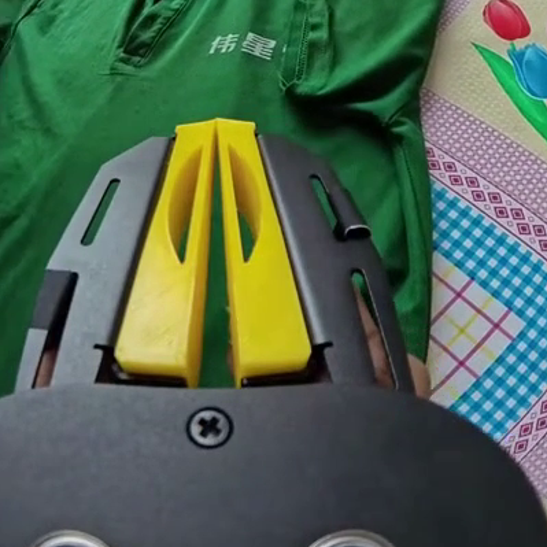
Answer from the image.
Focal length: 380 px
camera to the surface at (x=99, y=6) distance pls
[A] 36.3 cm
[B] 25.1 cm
[A] 36.3 cm
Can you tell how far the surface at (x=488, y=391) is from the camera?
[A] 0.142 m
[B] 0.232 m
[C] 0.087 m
[B] 0.232 m
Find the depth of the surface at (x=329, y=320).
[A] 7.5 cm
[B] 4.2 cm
[A] 7.5 cm
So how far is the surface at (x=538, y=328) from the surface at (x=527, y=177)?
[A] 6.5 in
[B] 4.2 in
[B] 4.2 in
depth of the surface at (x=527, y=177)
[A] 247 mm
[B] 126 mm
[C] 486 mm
[A] 247 mm
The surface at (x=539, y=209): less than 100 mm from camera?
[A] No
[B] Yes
[A] No
